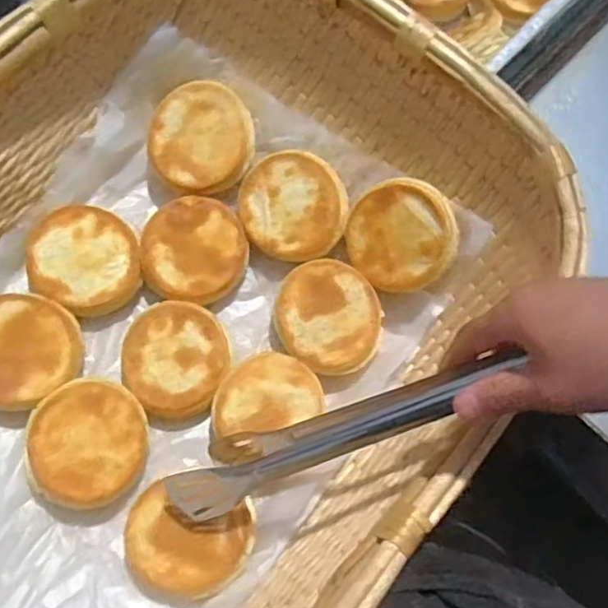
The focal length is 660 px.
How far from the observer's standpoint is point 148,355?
59.1 centimetres

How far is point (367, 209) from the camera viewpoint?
23.70 inches

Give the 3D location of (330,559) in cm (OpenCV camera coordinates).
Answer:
(1.9, 18.9, 48.8)

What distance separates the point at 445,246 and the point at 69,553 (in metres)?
0.416

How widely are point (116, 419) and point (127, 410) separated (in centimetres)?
1.1

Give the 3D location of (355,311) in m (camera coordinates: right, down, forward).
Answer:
(0.047, 0.006, 0.601)

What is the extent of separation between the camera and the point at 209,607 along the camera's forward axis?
0.544m

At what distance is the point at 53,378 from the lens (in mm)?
577

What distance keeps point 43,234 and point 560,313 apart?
44.9cm

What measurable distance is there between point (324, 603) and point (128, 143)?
0.455 m

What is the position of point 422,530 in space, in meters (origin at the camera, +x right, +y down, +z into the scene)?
(0.078, 0.149, 0.436)

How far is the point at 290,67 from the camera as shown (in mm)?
613

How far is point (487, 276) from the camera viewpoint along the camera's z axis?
1.972ft

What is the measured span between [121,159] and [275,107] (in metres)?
0.163

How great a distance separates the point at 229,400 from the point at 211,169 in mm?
213

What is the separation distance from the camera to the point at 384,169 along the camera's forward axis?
0.625 m

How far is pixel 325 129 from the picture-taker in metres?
0.626

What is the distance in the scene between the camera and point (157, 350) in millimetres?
592
